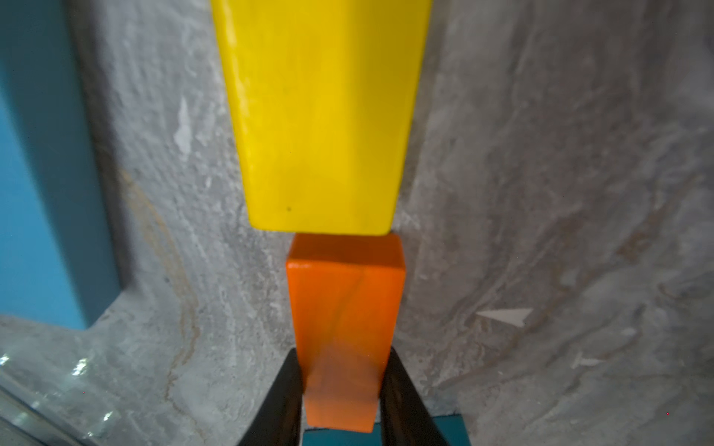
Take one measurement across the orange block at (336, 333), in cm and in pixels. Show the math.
Real size ≈ 2.8 cm
Endpoints: (295, 333), (392, 333)
Apparent size = 392 − 295 = 97 px
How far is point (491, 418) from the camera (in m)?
0.133
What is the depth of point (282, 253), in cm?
7.5
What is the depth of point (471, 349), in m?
0.100
